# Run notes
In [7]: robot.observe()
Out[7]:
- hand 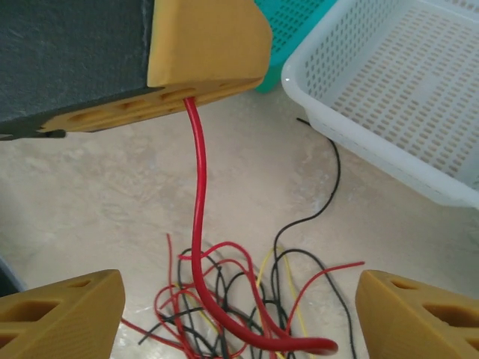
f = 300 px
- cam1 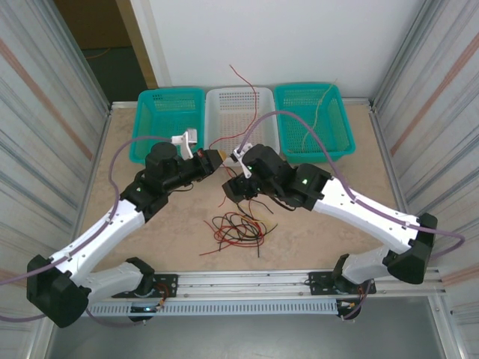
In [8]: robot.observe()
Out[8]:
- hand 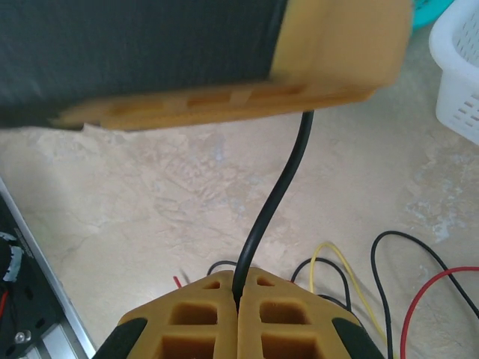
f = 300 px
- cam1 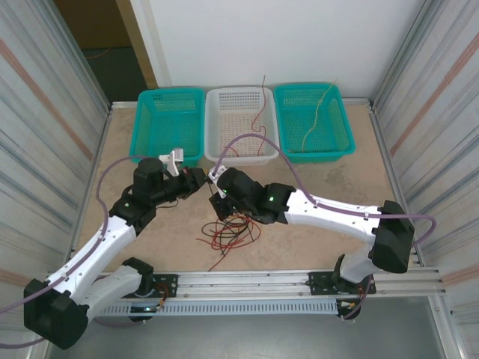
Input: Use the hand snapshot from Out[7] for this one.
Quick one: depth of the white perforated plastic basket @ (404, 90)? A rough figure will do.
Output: From the lens, the white perforated plastic basket @ (404, 90) is about 393 mm away.
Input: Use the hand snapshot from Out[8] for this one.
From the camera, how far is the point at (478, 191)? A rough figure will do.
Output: The range from the camera to the point at (478, 191) is 262 mm.
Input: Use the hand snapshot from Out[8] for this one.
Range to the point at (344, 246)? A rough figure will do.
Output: Looking through the camera, the point at (344, 246) is about 267 mm away.
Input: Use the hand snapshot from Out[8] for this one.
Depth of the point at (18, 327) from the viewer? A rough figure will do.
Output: By my estimate, the point at (18, 327) is 287 mm from the camera.
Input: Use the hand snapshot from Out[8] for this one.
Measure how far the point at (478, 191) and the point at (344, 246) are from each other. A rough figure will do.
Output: The 3D distance between the point at (478, 191) and the point at (344, 246) comes to 129 mm.
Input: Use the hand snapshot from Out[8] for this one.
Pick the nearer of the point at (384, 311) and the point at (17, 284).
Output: Checking the point at (384, 311) against the point at (17, 284), the one with less depth is the point at (384, 311).
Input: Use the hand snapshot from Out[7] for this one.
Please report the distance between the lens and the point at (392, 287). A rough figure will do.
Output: Measured from the camera, the point at (392, 287) is 78 mm away.
